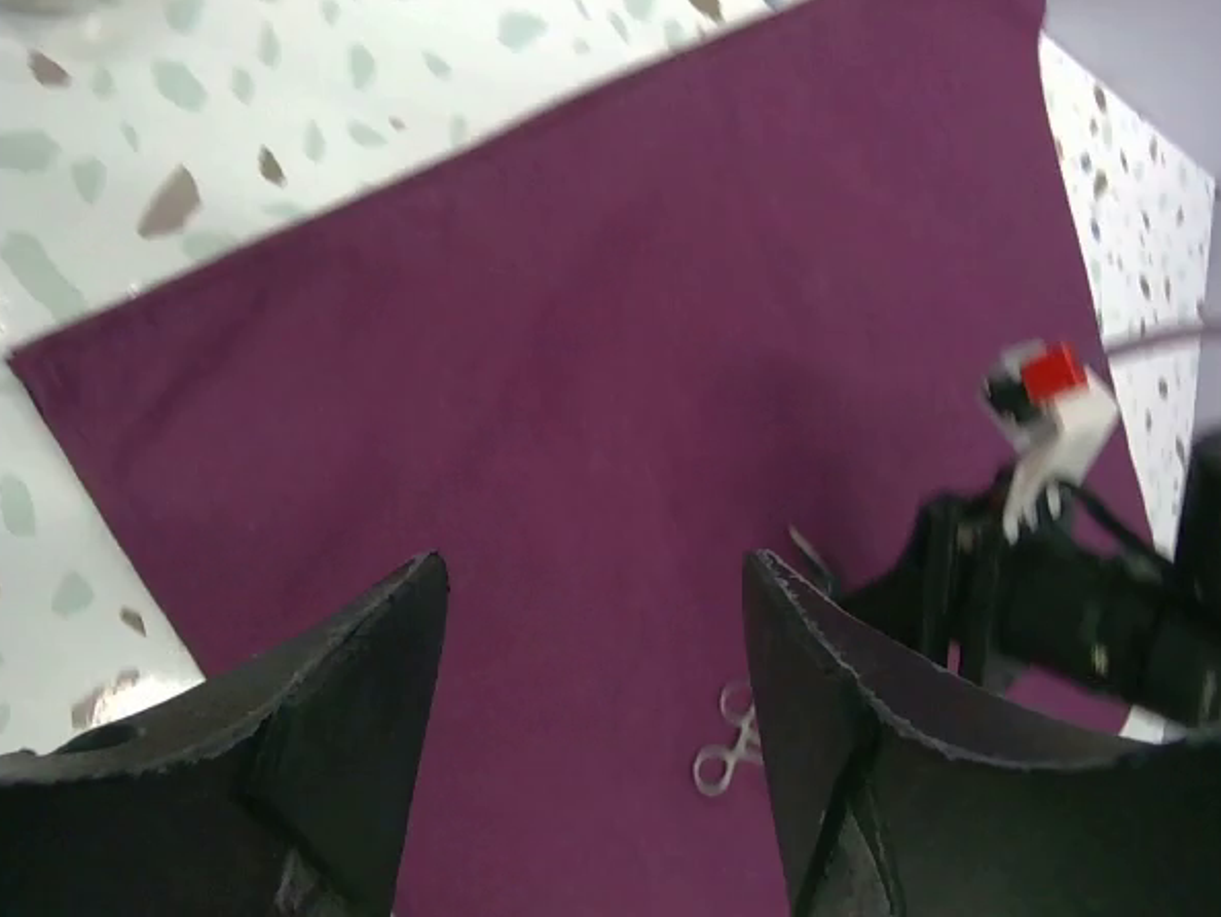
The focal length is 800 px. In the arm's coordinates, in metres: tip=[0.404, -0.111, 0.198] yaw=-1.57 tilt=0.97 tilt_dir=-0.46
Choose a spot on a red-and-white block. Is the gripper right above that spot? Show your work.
Red-and-white block: pixel (1043, 387)
Going straight down, the gripper lands at: (345, 491)
Gap right in the image ≈ 0.231 m
Gap up in the image ≈ 0.040 m
Image right, in the arm's axes = (cos(yaw), sin(yaw)) = (cos(-1.57), sin(-1.57)) = (0.001, -1.000)
Image up, in the arm's axes = (-sin(yaw), cos(yaw)) = (1.000, 0.001)
Move = gap right × image right + gap up × image up = 0.231 × (0.001, -1.000) + 0.040 × (1.000, 0.001) = (0.040, -0.231) m
New position = tip + move = (0.404, -0.111) + (0.040, -0.231) = (0.444, -0.342) m
Distance to move = √(0.040² + (-0.231)²) = 0.234 m
Lined up (within 0.02 m)? 0.234 ≥ 0.02, so no
